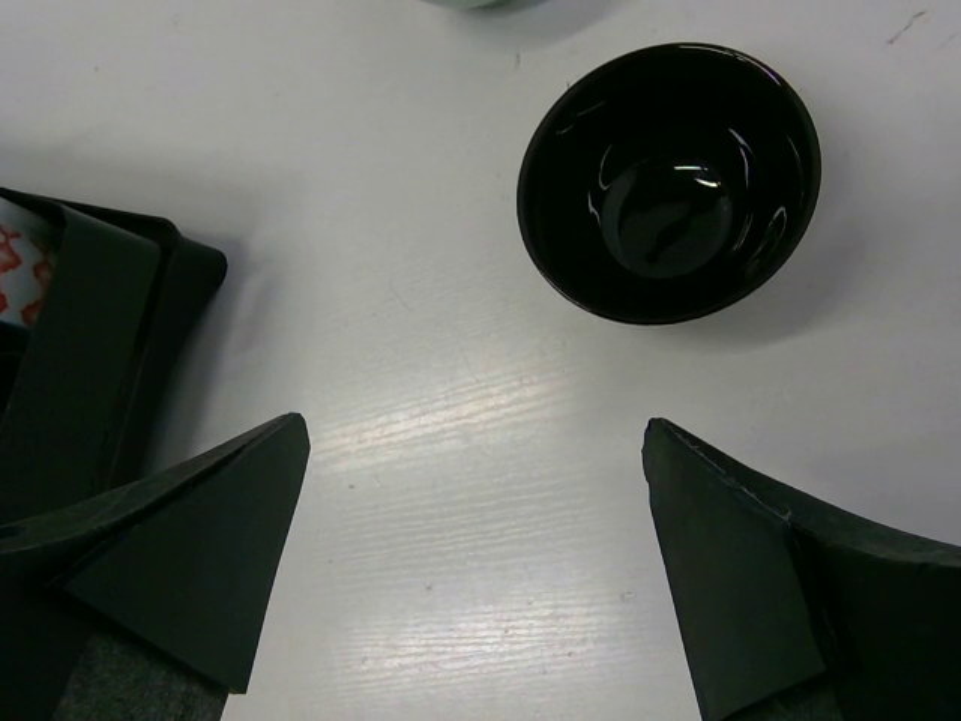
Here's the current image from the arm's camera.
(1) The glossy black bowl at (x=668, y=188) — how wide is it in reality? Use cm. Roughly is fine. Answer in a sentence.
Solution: Side to side, the width of the glossy black bowl at (x=668, y=188) is about 11 centimeters.
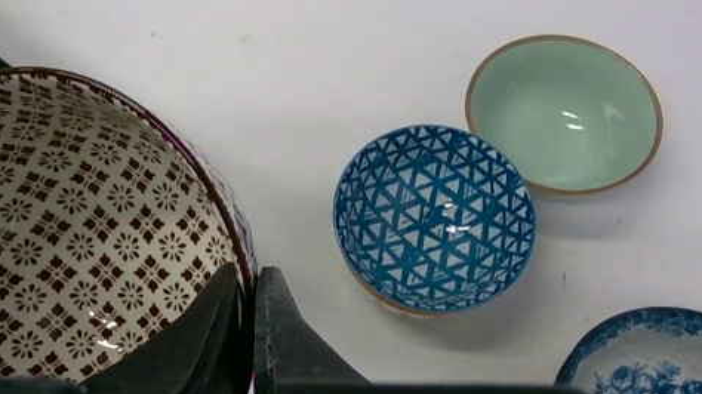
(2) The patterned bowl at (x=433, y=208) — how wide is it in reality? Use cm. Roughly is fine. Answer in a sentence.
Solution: Side to side, the width of the patterned bowl at (x=433, y=208) is about 12 centimeters.
